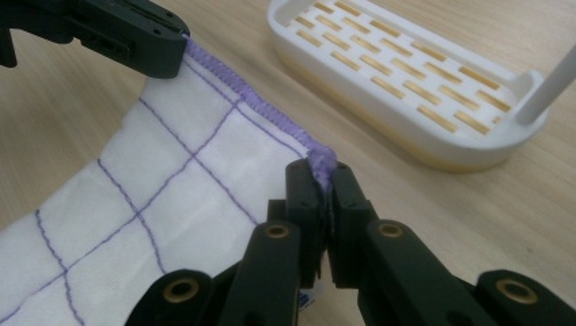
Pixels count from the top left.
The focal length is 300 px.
- How much more depth does the spot at pixel [109, 25] have than the spot at pixel [352, 231] (cm)?
= 4.7
- The spot at pixel [285, 216] to the spot at pixel [371, 170], how far (cm)?
= 9.2
- Looking at this photo, what's the depth of the spot at pixel [285, 216] (cm)?
= 7.7
- Compute the depth of the spot at pixel [371, 170] in camera coordinates. Give it in cm.
= 15.6
- What's the distance from my viewpoint to the spot at pixel [264, 42] (cm)?
= 21.4
- Compare the spot at pixel [454, 208] with the spot at pixel [343, 268]: which one is closer to the camera?
= spot at pixel [343, 268]
- How much is the distance from the spot at pixel [343, 268] to the spot at pixel [352, 231] (cm)?
= 1.0
